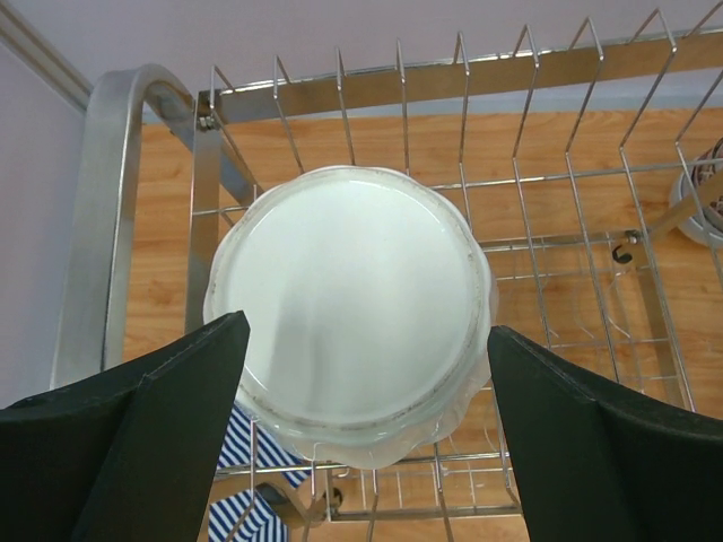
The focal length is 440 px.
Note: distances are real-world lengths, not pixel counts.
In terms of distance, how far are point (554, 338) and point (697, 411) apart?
17.4cm

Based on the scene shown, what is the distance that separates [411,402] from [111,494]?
0.108 meters

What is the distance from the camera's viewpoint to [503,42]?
55.1 centimetres

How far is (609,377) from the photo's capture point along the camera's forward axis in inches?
20.43

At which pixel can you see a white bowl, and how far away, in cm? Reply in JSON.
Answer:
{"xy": [356, 306], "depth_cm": 17.6}

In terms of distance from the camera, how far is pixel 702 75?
0.603 m

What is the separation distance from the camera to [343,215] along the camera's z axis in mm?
188

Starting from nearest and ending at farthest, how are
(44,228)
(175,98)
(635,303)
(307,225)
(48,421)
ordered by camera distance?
(48,421) → (307,225) → (175,98) → (635,303) → (44,228)

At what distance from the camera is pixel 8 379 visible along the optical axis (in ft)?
1.799

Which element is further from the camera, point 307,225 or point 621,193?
point 621,193

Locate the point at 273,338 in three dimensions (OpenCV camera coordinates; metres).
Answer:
(-0.038, 0.025, 0.177)

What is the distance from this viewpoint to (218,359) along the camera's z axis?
124 millimetres

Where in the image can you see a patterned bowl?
(694,228)

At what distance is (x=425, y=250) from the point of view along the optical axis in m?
0.180

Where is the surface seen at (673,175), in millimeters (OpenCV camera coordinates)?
(408, -133, 582)

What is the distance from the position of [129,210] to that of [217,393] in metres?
0.086

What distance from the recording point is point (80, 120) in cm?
66.5

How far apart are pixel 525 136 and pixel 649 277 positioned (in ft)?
0.814
